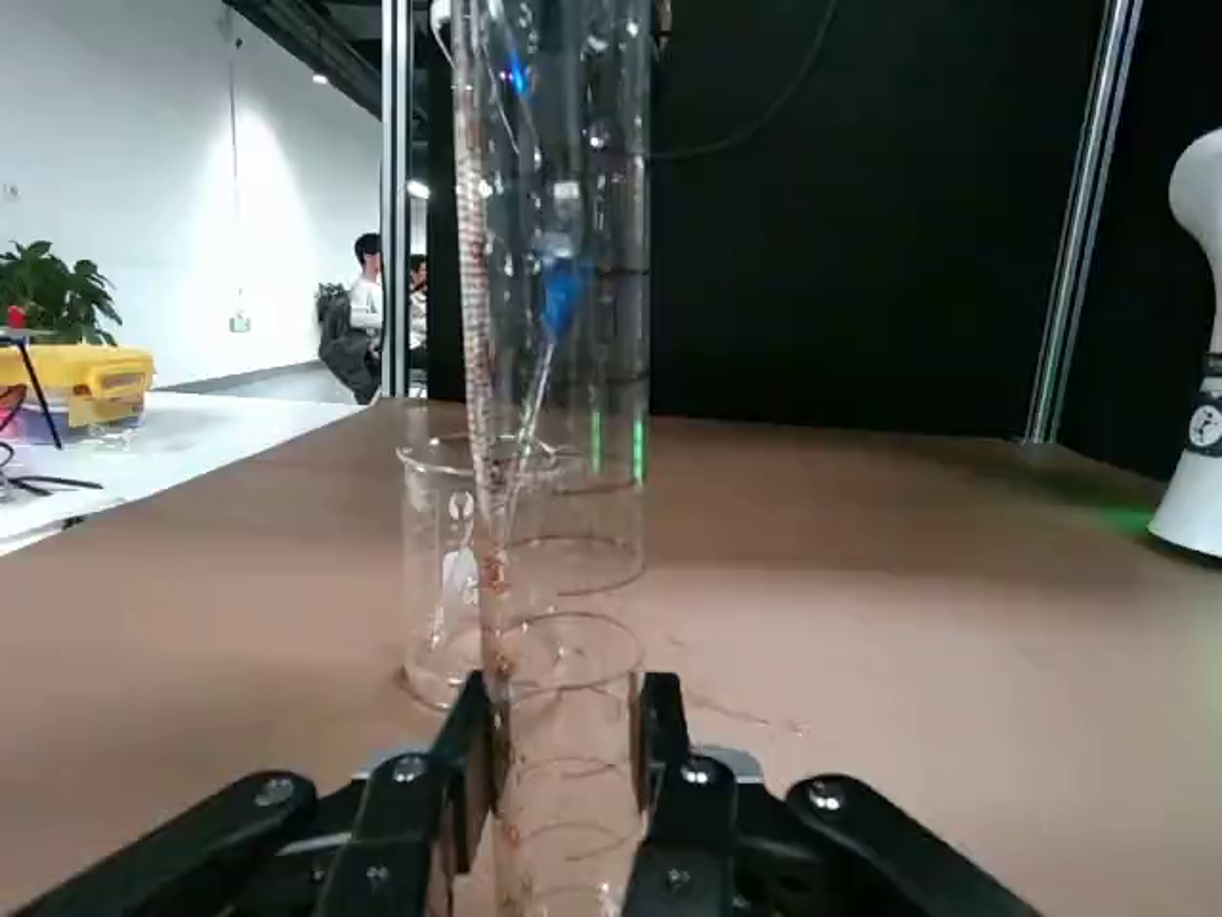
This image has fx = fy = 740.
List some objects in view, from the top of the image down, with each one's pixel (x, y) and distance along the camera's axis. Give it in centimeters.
yellow toolbox: [88, 388], 86.7 cm
clear glass beaker: [440, 564], 34.3 cm

